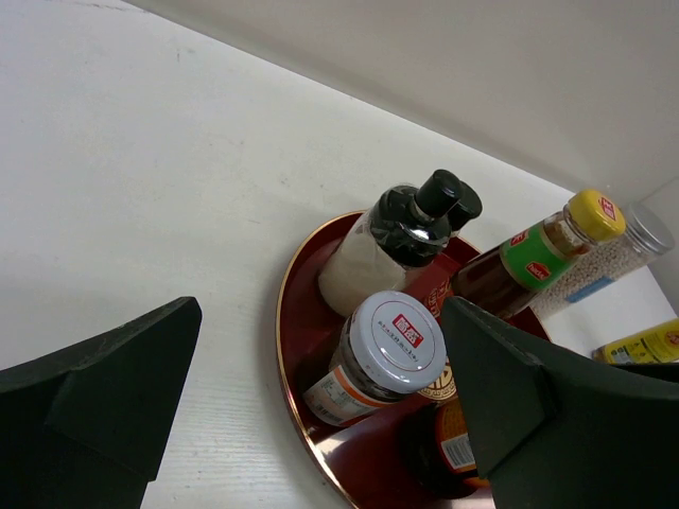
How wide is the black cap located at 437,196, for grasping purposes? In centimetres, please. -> 3.0 cm
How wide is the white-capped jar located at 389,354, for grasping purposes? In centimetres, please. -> 5.1 cm
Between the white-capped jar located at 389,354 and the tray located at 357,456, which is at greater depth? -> The tray
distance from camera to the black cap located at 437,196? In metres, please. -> 0.265 m
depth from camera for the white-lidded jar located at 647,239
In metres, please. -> 0.380 m
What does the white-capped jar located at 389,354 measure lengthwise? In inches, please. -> 4.1 in
